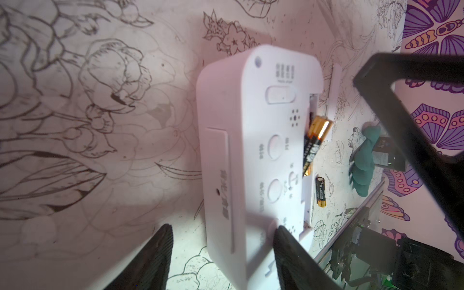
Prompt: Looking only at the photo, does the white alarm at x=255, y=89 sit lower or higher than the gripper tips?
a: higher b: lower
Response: a

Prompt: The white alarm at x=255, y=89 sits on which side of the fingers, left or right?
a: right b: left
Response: a

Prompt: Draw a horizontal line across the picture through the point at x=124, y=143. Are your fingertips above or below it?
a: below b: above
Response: a

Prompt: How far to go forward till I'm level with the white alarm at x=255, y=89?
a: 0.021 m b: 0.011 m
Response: b

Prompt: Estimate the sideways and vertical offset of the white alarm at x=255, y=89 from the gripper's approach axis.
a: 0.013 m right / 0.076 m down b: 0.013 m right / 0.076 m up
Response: b

